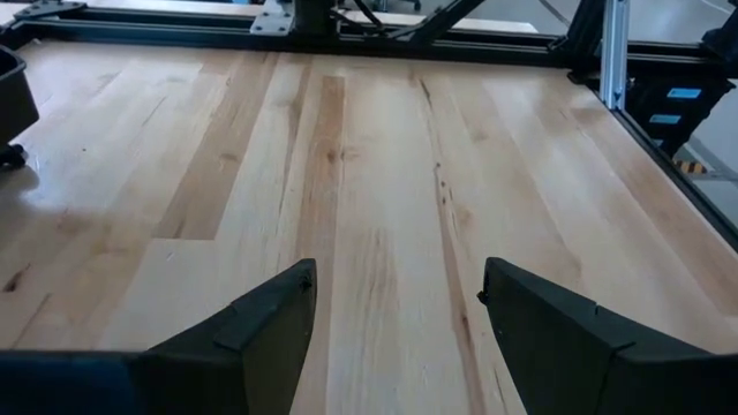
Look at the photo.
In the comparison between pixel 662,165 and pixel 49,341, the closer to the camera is pixel 49,341.
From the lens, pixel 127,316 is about 0.223 m away.
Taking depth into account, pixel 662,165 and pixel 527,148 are 0.136 m apart.
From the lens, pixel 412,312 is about 0.238 m away.
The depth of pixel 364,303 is 0.240 m.
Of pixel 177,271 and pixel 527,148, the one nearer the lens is pixel 177,271.
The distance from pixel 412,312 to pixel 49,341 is 0.210 m.
